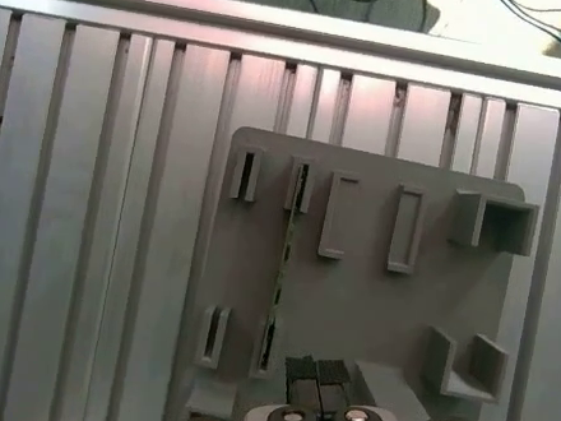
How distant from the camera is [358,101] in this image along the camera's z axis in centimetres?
35.4

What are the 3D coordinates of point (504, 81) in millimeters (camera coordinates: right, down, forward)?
(159, -92, 353)

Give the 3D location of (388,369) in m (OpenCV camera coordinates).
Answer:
(0.073, 0.108, 0.349)

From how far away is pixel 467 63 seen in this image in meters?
0.35

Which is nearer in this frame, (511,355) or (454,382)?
(454,382)

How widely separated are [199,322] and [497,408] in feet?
0.71

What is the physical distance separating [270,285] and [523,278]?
177 mm

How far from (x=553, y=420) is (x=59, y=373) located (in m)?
0.35

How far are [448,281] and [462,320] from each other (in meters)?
0.03

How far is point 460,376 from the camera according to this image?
1.104 feet

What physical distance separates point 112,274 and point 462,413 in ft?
0.85

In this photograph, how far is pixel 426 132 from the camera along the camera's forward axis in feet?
1.16

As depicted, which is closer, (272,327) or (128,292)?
(272,327)

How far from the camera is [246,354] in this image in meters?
0.35

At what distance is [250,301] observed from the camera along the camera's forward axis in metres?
0.35

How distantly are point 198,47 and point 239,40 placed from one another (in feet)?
0.10

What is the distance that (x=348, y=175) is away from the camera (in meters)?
0.34

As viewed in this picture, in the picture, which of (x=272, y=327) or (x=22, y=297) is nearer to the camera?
(x=272, y=327)

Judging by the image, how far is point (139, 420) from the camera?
36.1 centimetres

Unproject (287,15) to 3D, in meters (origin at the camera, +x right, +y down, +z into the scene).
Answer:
(0.005, -0.138, 0.351)

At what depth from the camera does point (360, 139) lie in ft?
1.16
